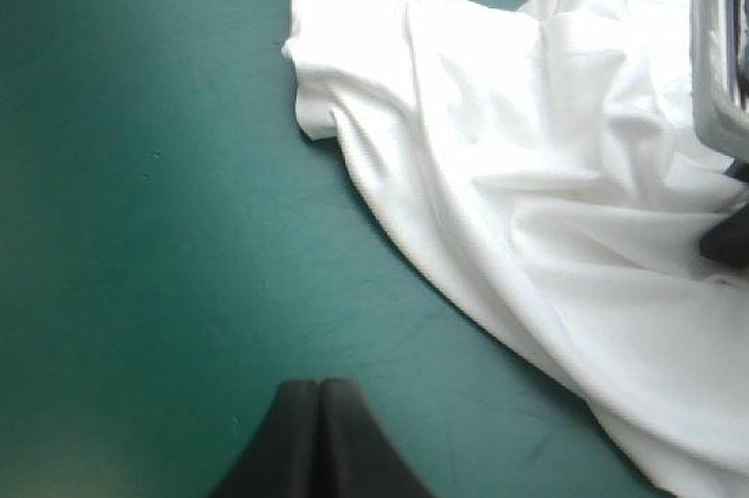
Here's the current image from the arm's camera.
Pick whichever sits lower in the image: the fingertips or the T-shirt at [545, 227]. the fingertips
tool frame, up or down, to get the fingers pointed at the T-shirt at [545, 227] down
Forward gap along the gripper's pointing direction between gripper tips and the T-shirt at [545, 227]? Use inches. 8.8 in
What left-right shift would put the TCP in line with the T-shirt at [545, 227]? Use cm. 11.4 cm right
